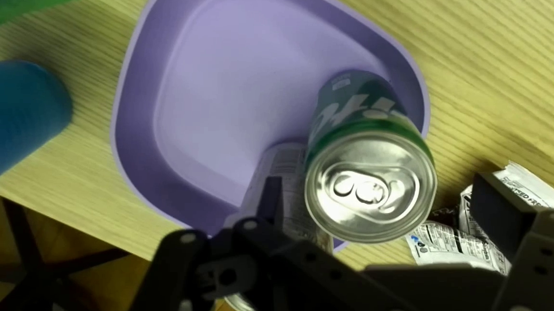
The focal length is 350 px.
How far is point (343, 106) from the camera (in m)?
0.162
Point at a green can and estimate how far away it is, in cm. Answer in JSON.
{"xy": [355, 107], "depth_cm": 15.5}
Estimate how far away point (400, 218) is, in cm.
14.9
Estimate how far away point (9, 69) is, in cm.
21.8
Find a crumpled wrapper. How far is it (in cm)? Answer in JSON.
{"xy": [457, 249], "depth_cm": 23.6}
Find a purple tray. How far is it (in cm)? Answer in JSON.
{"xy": [216, 76], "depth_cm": 23.5}
